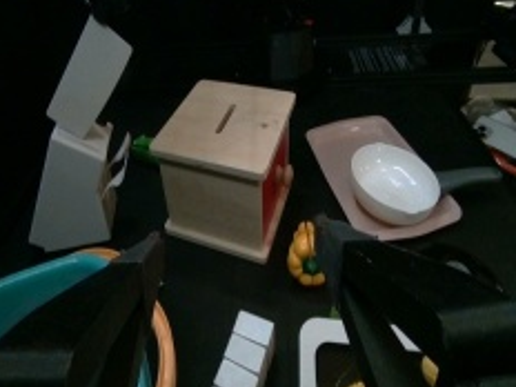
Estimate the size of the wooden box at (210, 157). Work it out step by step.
Real span ≈ 17.4 cm
Edges: (155, 141), (289, 181)
Span in the image = sqrt((289 - 155)^2 + (181 - 141)^2) = 140 px
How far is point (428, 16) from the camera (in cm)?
69.3
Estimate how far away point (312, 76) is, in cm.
63.3
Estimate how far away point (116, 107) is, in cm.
65.4
